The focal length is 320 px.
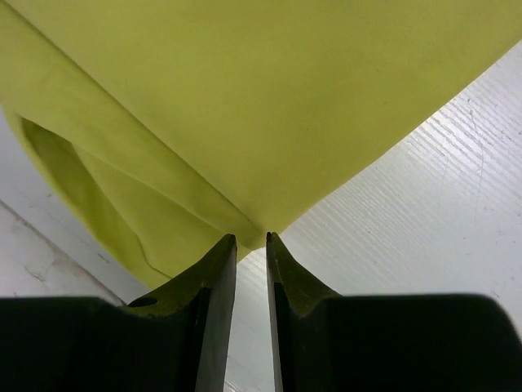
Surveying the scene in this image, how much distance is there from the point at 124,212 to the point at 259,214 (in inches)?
3.04

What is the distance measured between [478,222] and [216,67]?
183 millimetres

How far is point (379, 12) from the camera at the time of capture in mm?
162

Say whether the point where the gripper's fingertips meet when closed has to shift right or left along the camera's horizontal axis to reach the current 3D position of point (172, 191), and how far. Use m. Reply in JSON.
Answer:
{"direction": "left", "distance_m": 0.045}

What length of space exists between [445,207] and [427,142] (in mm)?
43

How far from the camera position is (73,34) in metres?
0.16

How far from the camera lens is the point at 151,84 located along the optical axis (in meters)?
0.17

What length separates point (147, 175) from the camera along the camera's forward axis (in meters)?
0.18

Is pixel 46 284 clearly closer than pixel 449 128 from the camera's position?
No

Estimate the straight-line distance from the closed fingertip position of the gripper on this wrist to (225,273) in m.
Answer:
0.05

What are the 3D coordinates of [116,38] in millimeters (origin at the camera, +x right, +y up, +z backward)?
(-75, 82, -163)

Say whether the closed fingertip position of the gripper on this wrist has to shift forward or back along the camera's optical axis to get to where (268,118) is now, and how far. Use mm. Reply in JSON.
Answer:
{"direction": "forward", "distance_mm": 26}

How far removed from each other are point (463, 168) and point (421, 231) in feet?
0.15

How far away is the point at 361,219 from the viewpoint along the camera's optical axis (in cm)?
20.6

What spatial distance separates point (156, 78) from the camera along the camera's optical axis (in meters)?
0.17

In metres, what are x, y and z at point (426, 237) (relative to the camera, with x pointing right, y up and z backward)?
(0.104, -0.025, -0.205)

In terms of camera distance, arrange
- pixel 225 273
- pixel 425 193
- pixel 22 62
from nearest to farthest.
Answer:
pixel 225 273 → pixel 22 62 → pixel 425 193

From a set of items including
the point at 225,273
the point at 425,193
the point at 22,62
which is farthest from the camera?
the point at 425,193

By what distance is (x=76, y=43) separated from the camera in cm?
16.2

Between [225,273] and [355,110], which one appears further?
[355,110]

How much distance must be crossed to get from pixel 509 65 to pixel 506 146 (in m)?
0.04

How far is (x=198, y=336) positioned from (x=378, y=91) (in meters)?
0.16

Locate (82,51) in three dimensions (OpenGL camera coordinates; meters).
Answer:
(-0.092, 0.075, -0.163)

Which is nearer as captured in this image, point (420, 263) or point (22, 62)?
point (22, 62)

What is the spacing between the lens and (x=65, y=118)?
0.548 feet

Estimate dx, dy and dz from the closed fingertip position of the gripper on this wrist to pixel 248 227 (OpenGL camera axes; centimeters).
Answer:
(-0.3, 0.3, -3.7)

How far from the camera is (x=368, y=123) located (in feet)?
0.57
